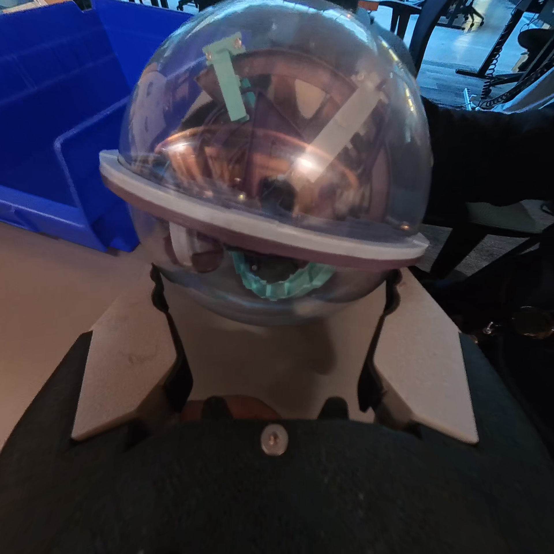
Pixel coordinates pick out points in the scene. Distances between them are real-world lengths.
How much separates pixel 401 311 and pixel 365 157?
0.188 feet

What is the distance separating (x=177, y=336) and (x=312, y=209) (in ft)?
0.200

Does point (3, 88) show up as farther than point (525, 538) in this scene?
Yes

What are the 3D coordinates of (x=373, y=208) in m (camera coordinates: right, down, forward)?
(0.032, -0.023, 0.078)

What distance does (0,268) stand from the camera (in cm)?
19.3

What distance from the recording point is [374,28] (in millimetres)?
175

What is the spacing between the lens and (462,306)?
0.968ft

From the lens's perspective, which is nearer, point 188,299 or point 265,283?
point 265,283

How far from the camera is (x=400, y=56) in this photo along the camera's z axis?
149 millimetres

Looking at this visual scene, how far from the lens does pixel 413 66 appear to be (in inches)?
5.93

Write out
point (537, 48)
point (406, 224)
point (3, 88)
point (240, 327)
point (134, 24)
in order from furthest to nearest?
point (537, 48) > point (134, 24) > point (3, 88) > point (240, 327) > point (406, 224)

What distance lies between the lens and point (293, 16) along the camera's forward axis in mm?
76

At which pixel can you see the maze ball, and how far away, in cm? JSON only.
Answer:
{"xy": [269, 155], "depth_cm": 7.1}

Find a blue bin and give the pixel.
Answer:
(60, 135)

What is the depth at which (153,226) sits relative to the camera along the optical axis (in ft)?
0.275

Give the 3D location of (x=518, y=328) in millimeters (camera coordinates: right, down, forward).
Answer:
(229, 49, 220)

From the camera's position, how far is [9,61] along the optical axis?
23.4cm

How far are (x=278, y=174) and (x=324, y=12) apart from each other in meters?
0.060
